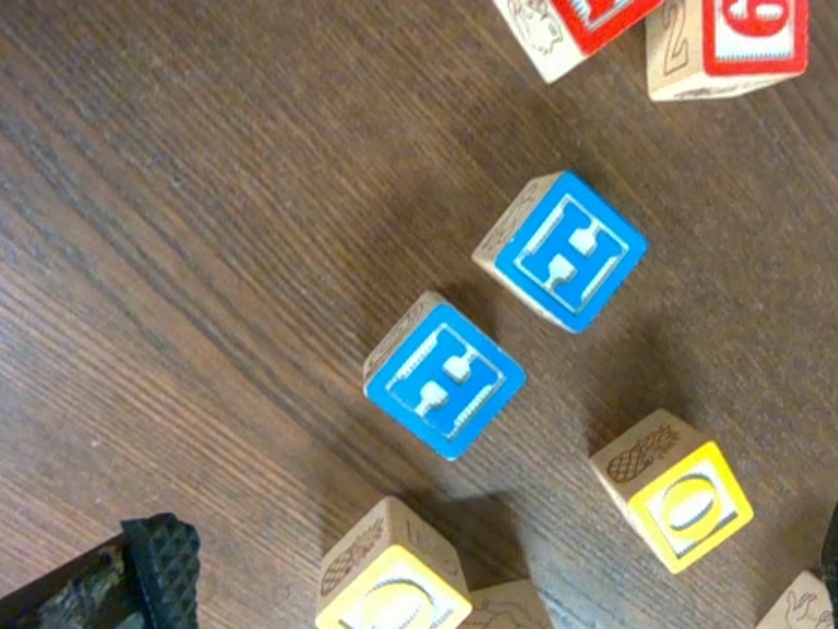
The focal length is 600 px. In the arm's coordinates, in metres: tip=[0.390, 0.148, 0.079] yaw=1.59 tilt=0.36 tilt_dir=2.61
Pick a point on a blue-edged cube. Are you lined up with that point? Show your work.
Blue-edged cube: pixel (443, 379)
Going straight down, the gripper lands at: (444, 433)
Offset right in the image ≈ 0.000 m
Offset up in the image ≈ 0.014 m
Image right, in the arm's axes = (cos(yaw), sin(yaw)) = (cos(1.59), sin(1.59)) = (-0.019, 1.000)
Image up, in the arm's axes = (-sin(yaw), cos(yaw)) = (-1.000, -0.019)
Move = offset right × image right + offset up × image up = 0.000 × (-0.019, 1.000) + 0.014 × (-1.000, -0.019) = (-0.014, 0.000) m
New position = tip + move = (0.390, 0.148) + (-0.014, 0.000) = (0.376, 0.148) m
Distance to move = √((-0.014)² + 0.000²) = 0.014 m
Lined up (within 0.02 m)? 0.014 < 0.02, so yes
